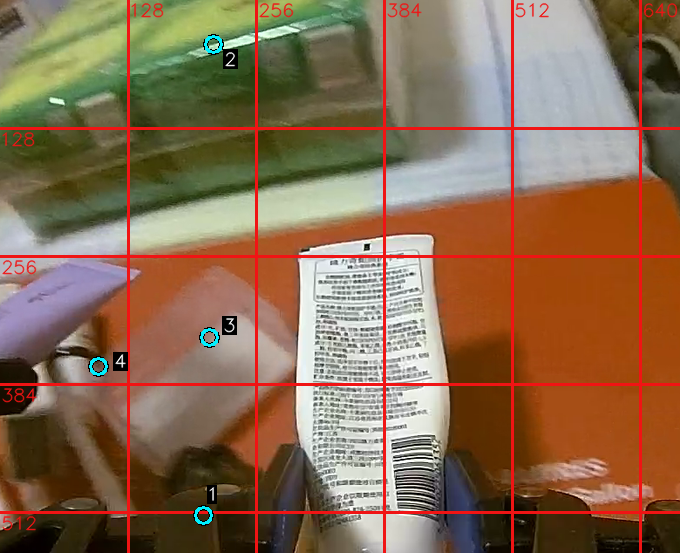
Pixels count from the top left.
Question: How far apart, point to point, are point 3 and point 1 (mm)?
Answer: 232 millimeters

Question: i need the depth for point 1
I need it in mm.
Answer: 85 millimeters

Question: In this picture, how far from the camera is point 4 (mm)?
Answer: 313 millimeters

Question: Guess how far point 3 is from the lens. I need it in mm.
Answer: 313 millimeters

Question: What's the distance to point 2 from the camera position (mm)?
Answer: 315 millimeters

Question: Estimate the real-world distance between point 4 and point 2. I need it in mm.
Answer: 172 millimeters

